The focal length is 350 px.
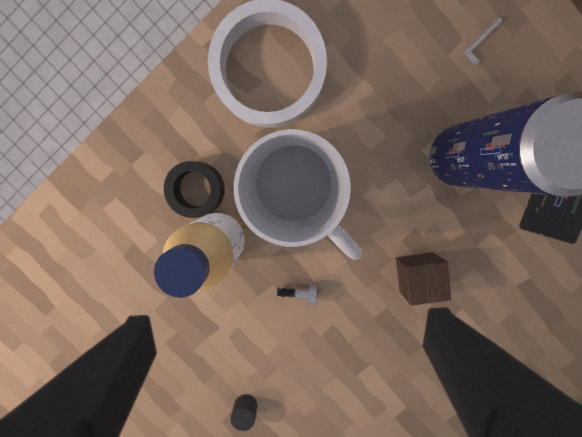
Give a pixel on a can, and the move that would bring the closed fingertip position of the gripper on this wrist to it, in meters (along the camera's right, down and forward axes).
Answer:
[516,149], offset (0.119, -0.068, 0.087)

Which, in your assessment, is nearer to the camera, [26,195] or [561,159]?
[561,159]

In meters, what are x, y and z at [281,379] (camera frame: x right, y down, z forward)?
(-0.009, 0.156, 0.341)

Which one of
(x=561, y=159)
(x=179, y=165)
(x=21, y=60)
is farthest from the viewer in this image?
(x=21, y=60)

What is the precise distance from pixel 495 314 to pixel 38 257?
0.432 metres

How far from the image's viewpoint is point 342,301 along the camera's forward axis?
1.081 feet

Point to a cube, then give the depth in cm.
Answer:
[423,279], 29.0 cm

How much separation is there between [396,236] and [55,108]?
3.630 ft

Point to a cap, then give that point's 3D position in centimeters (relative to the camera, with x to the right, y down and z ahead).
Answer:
(244, 412), at (-4.3, 17.9, 32.4)

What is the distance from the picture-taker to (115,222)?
323 mm

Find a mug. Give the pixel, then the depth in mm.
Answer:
[295, 190], 312 mm

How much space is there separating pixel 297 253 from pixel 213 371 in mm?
144

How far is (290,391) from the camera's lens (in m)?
0.343

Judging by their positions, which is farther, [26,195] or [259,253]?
[26,195]

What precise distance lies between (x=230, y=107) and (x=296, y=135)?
9.3 cm

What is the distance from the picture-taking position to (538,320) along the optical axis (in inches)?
12.93

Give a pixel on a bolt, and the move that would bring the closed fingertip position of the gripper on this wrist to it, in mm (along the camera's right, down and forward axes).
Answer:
(300, 293), offset (9, 36, 216)

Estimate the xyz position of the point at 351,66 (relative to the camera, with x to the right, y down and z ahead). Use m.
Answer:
(0.052, -0.130, 0.301)

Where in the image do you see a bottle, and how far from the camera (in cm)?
[200, 254], 21.2 cm

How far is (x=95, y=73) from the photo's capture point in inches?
39.67

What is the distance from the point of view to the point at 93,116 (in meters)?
1.024

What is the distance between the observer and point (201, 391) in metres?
0.344

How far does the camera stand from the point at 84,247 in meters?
0.327
